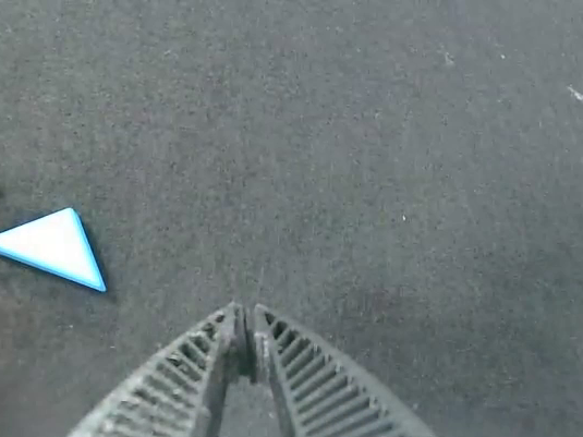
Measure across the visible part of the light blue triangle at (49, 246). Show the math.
True span ≈ 2.4 cm
Edges: (41, 269), (63, 209)
Span in the image = √((63 − 41)² + (269 − 209)²) = 64 px
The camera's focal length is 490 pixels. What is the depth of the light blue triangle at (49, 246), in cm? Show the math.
Distance = focal length × true span ÷ span in the image = 490 × 2.4 ÷ 64 = 18.4 cm
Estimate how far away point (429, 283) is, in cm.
19.3
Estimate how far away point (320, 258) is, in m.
0.19
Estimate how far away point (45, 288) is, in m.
0.18
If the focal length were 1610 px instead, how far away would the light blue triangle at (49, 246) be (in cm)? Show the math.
Distance = focal length × true span ÷ span in the image = 1610 × 2.4 ÷ 64 = 60.4 cm
